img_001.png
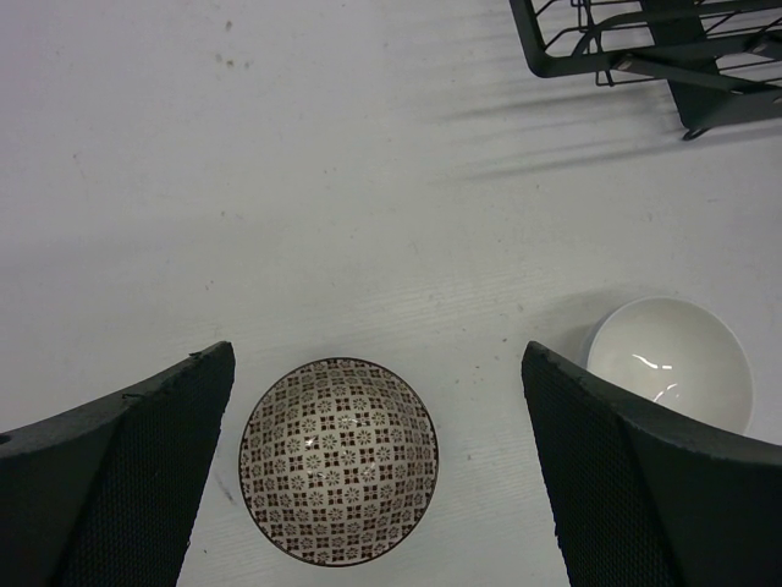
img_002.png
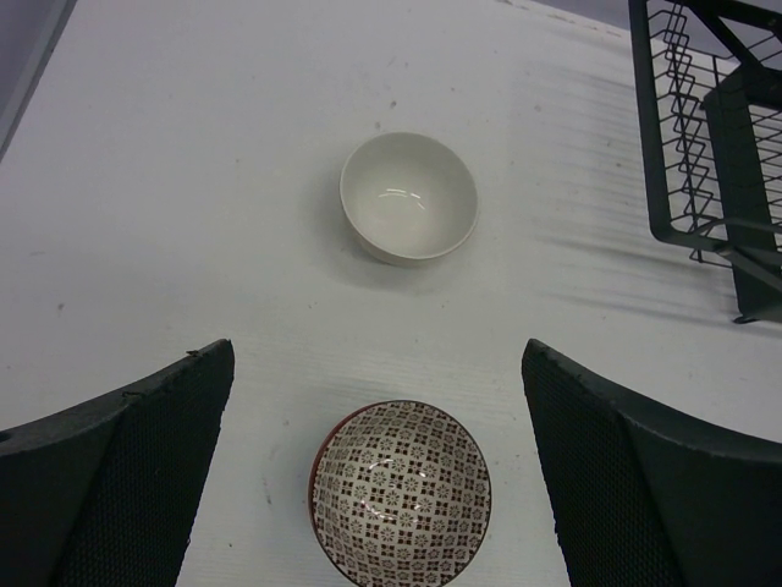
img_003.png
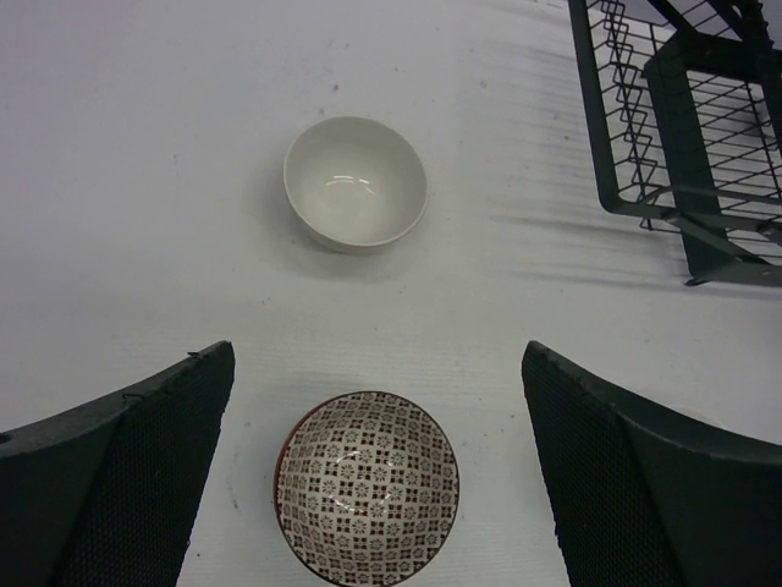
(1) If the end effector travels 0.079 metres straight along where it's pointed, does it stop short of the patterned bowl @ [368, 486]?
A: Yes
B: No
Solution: B: No
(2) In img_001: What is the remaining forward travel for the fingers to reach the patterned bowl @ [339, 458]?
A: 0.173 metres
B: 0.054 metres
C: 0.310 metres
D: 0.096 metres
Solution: B: 0.054 metres
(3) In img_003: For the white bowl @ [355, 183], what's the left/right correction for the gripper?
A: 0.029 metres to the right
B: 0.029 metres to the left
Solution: B: 0.029 metres to the left
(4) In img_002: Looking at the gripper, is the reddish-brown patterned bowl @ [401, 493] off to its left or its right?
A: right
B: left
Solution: A: right
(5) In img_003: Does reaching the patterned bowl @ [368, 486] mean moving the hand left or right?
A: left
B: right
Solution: A: left
